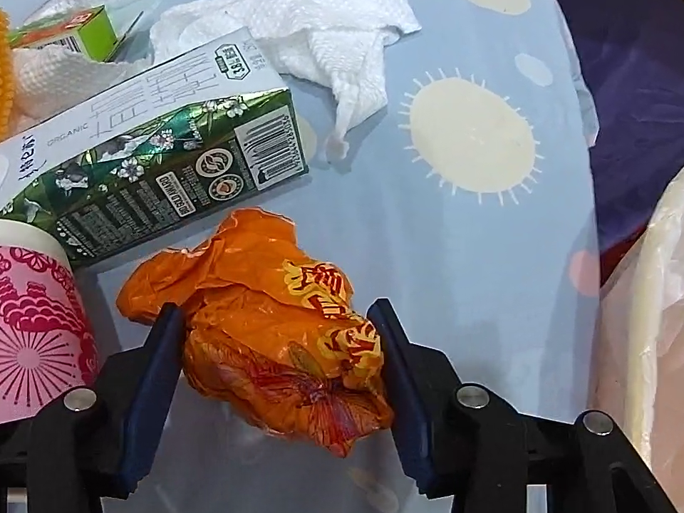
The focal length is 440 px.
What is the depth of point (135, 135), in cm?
13.0
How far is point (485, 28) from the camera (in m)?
0.216
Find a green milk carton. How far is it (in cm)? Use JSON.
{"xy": [161, 160], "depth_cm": 13.1}
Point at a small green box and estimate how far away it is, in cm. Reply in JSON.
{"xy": [76, 31], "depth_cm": 20.2}
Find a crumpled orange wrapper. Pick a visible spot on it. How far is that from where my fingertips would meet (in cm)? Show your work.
Where the fingertips would meet: pixel (281, 326), depth ~ 12.9 cm
Crumpled orange wrapper: pixel (282, 332), depth ~ 10.1 cm
Forward = object depth - fingertip depth = 10.1 - 12.9 = -2.8 cm
Right of the fingertips ~ 0.0 cm
Down from the fingertips ~ -0.6 cm
Straight-line distance = sqrt(forward**2 + right**2 + down**2) = sqrt((-2.8)**2 + 0.0**2 + (-0.6)**2) = 2.9 cm
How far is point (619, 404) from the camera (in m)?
0.090
